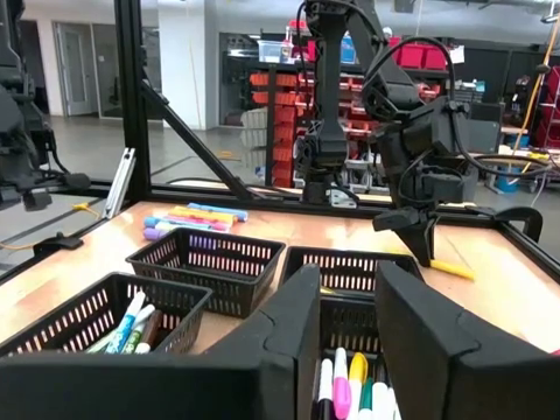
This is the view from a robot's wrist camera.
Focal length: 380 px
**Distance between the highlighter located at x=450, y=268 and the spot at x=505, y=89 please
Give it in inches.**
152 in

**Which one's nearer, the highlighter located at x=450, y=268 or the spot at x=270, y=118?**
the highlighter located at x=450, y=268

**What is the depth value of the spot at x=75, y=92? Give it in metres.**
4.54 m

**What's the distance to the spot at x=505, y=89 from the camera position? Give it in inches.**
141 in

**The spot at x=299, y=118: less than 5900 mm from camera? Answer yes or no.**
yes

